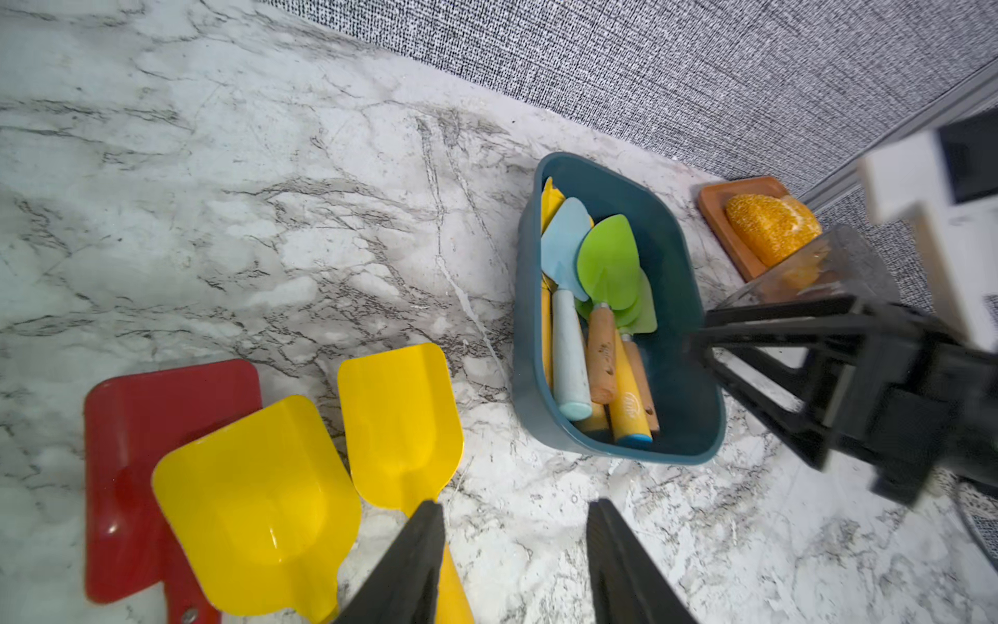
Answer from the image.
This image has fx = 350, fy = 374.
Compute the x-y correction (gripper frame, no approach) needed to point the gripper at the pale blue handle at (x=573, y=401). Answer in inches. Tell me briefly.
The gripper should go 1.6 in right and 2.3 in down.

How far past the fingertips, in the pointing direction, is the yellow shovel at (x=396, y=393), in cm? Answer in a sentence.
In the gripper's forward direction, the gap from the tips to the yellow shovel at (x=396, y=393) measures 10.9 cm.

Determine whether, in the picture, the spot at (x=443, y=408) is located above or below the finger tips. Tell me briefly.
In the picture, the spot at (x=443, y=408) is above the finger tips.

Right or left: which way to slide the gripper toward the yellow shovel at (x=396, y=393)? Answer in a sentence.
Relative to the gripper, the yellow shovel at (x=396, y=393) is on the left.

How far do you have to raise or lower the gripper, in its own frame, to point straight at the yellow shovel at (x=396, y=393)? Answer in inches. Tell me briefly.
It's 1.9 in down in the gripper's frame.

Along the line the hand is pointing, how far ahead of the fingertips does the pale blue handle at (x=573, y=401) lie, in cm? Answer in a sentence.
The approach-axis offset between the TCP and the pale blue handle at (x=573, y=401) is 11.5 cm.

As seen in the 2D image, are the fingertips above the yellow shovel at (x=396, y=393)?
No.

